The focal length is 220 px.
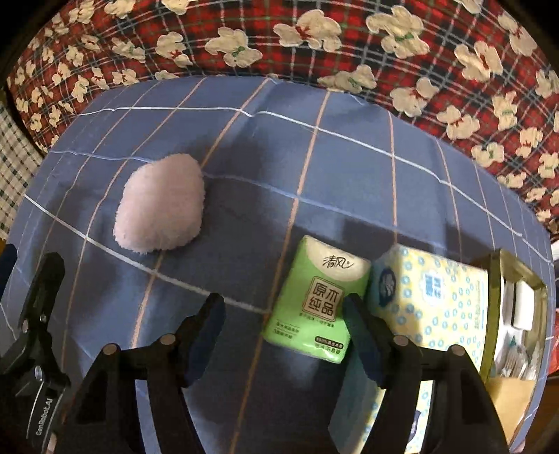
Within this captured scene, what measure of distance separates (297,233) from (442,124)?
0.291 metres

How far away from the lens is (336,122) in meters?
0.208

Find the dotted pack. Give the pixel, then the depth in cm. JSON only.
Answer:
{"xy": [433, 297], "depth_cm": 9.2}

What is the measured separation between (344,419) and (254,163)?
0.663ft

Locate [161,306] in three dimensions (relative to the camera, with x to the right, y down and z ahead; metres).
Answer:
(-0.085, 0.046, 0.129)

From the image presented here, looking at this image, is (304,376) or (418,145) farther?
(418,145)

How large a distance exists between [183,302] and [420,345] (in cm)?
14.6

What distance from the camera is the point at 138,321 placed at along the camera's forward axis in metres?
0.122

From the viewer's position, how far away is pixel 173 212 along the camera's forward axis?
125 millimetres

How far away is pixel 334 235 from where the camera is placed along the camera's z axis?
0.528 feet

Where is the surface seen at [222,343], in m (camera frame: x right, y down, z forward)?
(-0.039, 0.068, 0.126)

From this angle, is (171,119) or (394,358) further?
(171,119)

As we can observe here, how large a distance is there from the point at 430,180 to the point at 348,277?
0.177m

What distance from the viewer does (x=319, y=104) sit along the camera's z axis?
21.6 centimetres

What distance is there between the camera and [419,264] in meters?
0.099

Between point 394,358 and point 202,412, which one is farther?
point 202,412

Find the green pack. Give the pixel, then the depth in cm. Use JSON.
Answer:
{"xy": [320, 297], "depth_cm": 11.8}

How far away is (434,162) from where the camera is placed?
0.692 feet

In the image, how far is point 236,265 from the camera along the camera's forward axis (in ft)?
0.474
